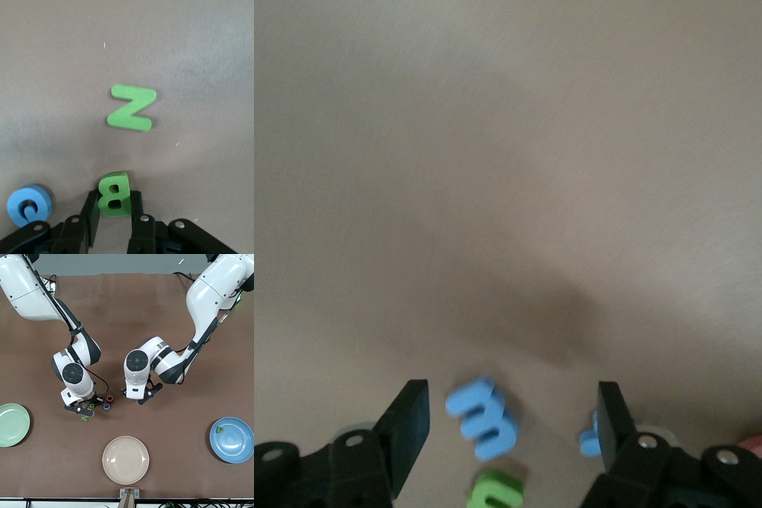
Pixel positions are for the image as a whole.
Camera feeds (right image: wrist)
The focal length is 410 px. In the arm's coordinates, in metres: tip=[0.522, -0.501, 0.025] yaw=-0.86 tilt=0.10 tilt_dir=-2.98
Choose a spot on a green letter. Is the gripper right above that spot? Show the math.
Green letter: pixel (495, 491)
Spot straight below the gripper: (520, 376)
Error right in the picture ≈ -0.013 m
Error up in the picture ≈ -0.058 m
Picture right, in the arm's axes = (cos(yaw), sin(yaw)) = (cos(-0.86), sin(-0.86)) = (0.652, -0.758)
Picture up, in the arm's axes = (-sin(yaw), cos(yaw)) = (0.758, 0.652)
Move = error right × picture right + error up × picture up = -0.013 × (0.652, -0.758) + (-0.058) × (0.758, 0.652) = (-0.052, -0.028) m
Target = tip + move = (0.522, -0.501) + (-0.052, -0.028) = (0.470, -0.529) m
Distance to move = √((-0.052)² + (-0.028)²) = 0.059 m
Lined up (within 0.02 m)? 0.059 ≥ 0.02, so no
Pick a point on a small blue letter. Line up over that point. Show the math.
Small blue letter: pixel (590, 440)
Spot straight below the gripper: (520, 376)
Error right in the picture ≈ 0.033 m
Error up in the picture ≈ -0.028 m
Picture right, in the arm's axes = (cos(yaw), sin(yaw)) = (cos(-0.86), sin(-0.86)) = (0.652, -0.758)
Picture up, in the arm's axes = (-sin(yaw), cos(yaw)) = (0.758, 0.652)
Move = error right × picture right + error up × picture up = 0.033 × (0.652, -0.758) + (-0.028) × (0.758, 0.652) = (0.000, -0.043) m
Target = tip + move = (0.522, -0.501) + (0.000, -0.043) = (0.522, -0.544) m
Distance to move = √(0.000² + (-0.043)²) = 0.043 m
Already lined up (within 0.02 m)? 0.043 ≥ 0.02, so no
